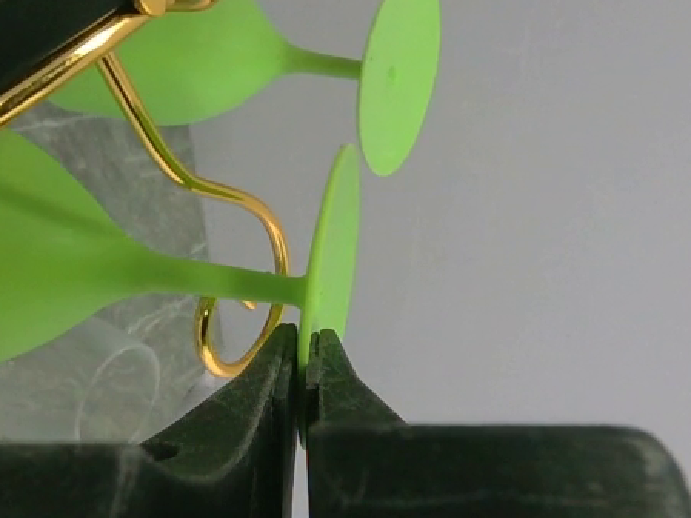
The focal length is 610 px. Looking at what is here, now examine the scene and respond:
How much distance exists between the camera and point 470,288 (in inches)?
21.24

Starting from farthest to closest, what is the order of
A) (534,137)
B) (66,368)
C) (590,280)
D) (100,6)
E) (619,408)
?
(619,408), (590,280), (534,137), (66,368), (100,6)

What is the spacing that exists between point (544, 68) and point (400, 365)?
32.8 cm

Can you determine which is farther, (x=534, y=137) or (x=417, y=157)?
(x=417, y=157)

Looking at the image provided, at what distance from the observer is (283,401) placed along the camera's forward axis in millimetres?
95

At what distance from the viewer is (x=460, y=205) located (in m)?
0.499

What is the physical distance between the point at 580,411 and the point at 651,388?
0.223ft

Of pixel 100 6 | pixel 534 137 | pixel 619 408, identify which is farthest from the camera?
pixel 619 408

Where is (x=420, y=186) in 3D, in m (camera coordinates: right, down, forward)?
(0.062, -0.060, 0.506)

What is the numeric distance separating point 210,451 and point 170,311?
569 millimetres

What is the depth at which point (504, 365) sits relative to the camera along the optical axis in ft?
1.860

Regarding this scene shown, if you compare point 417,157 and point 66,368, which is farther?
point 417,157

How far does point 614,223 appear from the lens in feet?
1.483

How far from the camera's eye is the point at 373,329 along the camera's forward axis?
616mm

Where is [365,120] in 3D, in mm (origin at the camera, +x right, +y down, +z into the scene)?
(7, -49, 213)

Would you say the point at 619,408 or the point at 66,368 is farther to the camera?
the point at 619,408

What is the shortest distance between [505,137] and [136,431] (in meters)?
0.323

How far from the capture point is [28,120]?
0.402m

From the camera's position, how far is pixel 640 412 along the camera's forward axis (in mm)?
531

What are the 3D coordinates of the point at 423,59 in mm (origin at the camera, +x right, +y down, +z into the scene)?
(32, -81, 246)

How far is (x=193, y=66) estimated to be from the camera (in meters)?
0.241

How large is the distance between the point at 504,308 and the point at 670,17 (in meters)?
0.259

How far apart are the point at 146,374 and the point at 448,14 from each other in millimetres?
308
